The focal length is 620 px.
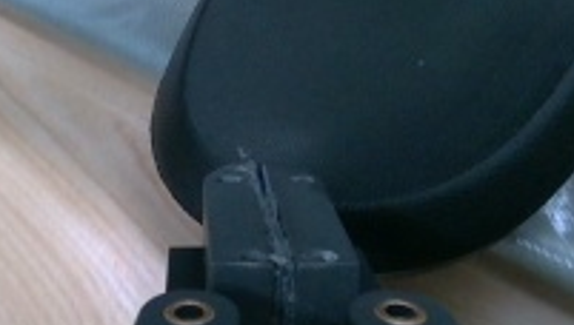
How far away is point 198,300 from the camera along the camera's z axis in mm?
72

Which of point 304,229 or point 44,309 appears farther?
point 44,309

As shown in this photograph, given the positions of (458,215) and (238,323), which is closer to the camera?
(238,323)

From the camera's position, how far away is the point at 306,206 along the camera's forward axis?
0.090 meters

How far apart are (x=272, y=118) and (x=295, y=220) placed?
34 millimetres

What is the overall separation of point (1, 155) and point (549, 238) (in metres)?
0.146

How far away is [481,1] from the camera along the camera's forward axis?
11.7 centimetres

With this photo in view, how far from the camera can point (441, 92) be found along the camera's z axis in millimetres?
107

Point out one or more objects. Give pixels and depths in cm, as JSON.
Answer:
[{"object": "black slipper", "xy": [461, 12], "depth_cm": 11.7}]

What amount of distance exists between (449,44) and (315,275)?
0.056 metres

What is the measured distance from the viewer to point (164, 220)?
15.6 centimetres

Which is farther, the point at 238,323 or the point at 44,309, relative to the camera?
the point at 44,309

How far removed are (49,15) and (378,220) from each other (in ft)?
0.480

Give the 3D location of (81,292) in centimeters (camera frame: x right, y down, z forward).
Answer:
(-5.1, 3.2, 14.8)

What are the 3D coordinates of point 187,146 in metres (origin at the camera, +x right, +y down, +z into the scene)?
(-0.019, -0.003, 0.119)

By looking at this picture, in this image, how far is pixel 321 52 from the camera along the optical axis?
0.401 feet

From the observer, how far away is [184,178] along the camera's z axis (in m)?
0.118

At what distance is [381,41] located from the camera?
11.9 centimetres
